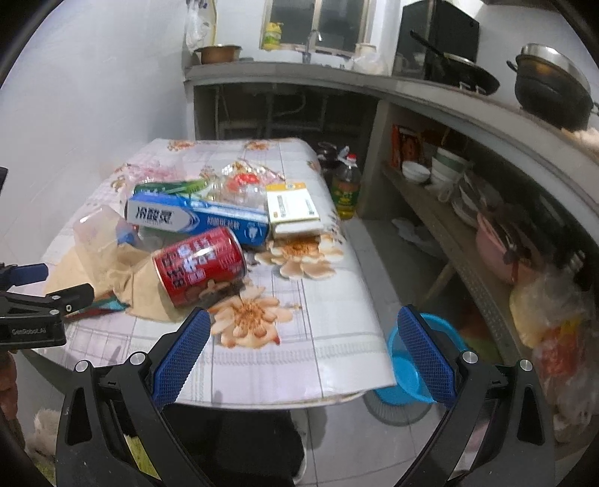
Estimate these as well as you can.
[request] Checking: how far is the blue plastic basin located at x=402, y=368 from my camera right now?
a: 59 centimetres
b: 19 centimetres
c: 34 centimetres
d: 11 centimetres
[reply] a
[request] Less than 53 centimetres between the lens and pixel x=239, y=232?
a: No
b: Yes
[reply] b
[request] what depth is pixel x=365, y=308 at
a: 14 centimetres
b: 26 centimetres
[reply] b
[request] Along the viewing direction, how far away is pixel x=166, y=163?
a: 52 centimetres
b: 27 centimetres
[reply] a
[request] What's the length of the vector from the blue plastic basin located at x=402, y=368 to pixel x=365, y=308?
a: 88 centimetres
b: 50 centimetres
c: 155 centimetres
d: 28 centimetres
[reply] b
[request] distance from camera to pixel x=188, y=212?
a: 26 centimetres
b: 41 centimetres
c: 16 centimetres
[reply] a
[request] How far is pixel x=432, y=351 located from pixel x=201, y=139?
a: 393 centimetres
b: 238 centimetres
c: 145 centimetres
d: 649 centimetres
[reply] c
